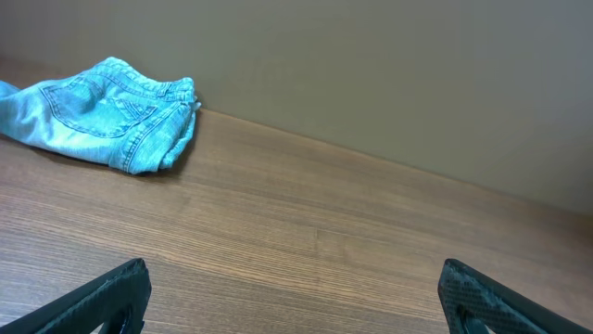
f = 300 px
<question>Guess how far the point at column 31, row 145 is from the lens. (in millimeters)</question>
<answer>352 mm</answer>
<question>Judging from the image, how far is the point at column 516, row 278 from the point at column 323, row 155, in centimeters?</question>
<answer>35.4 cm</answer>
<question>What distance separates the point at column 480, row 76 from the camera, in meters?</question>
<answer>0.547 m</answer>
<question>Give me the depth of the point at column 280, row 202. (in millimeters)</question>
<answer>412 mm</answer>
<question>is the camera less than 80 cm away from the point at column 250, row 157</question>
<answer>yes</answer>
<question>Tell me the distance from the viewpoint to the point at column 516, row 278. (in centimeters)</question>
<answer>42.6 cm</answer>
